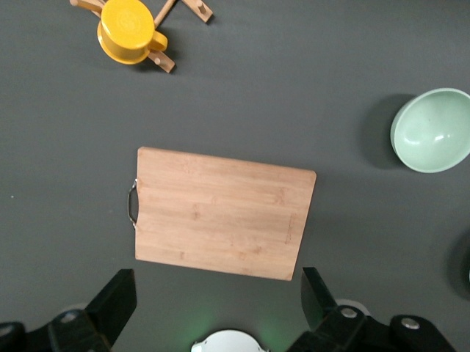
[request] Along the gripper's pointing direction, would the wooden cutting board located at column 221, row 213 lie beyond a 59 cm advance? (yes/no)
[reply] No.
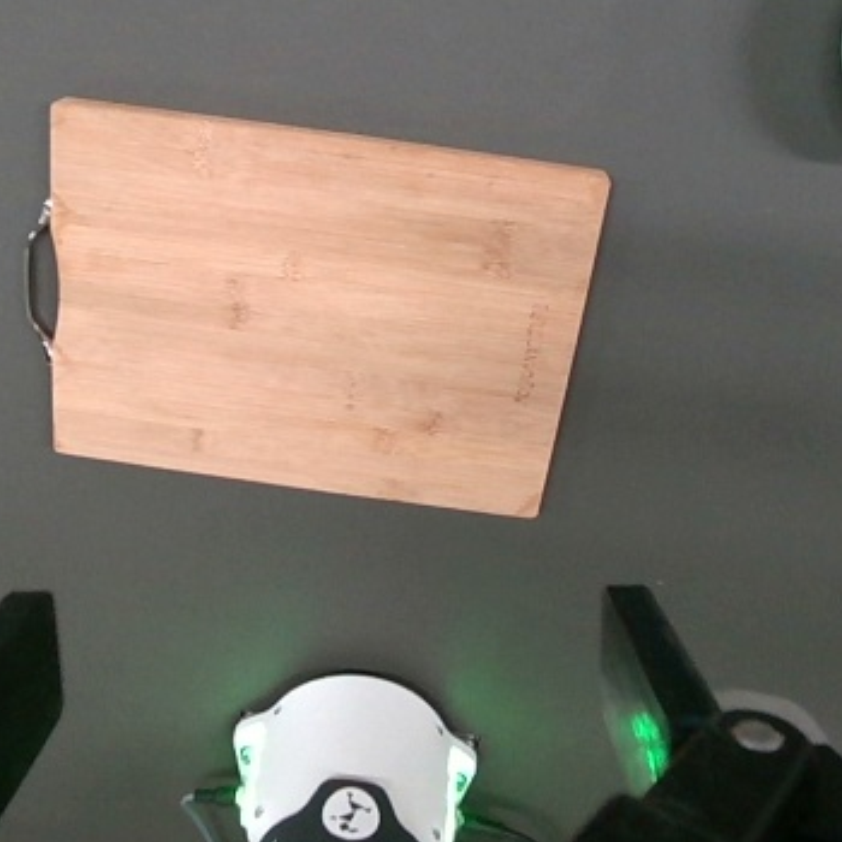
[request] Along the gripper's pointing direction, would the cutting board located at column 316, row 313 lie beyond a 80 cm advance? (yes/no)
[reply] No.
